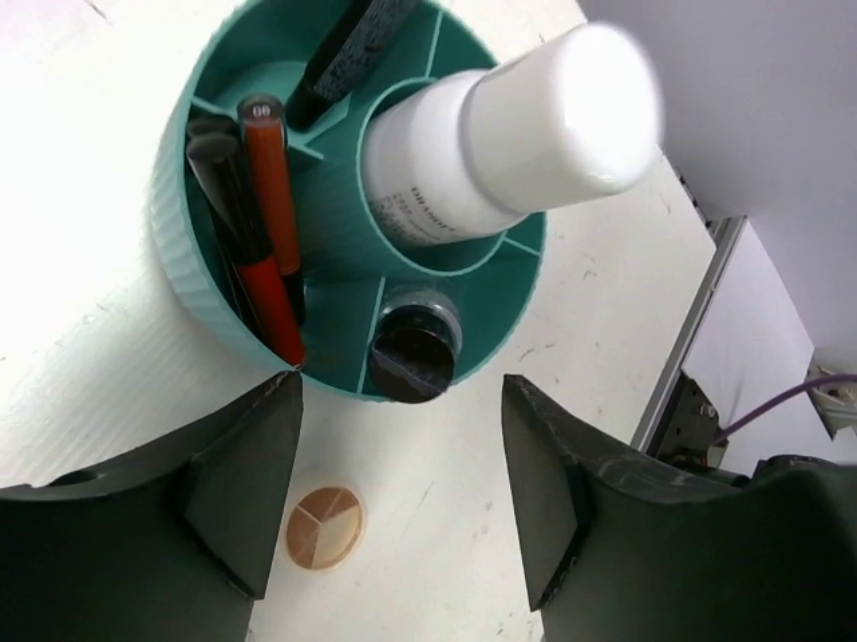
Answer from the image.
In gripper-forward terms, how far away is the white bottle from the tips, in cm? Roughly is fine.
About 2 cm.
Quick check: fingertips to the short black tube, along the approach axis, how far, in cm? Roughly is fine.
About 2 cm.
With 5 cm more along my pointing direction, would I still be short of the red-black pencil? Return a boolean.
False
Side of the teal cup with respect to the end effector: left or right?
Left.
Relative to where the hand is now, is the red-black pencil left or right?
Left.
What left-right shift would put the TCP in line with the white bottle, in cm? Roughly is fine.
Right 2 cm.
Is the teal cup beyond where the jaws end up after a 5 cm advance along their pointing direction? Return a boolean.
False
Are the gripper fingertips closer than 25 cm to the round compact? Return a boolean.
True
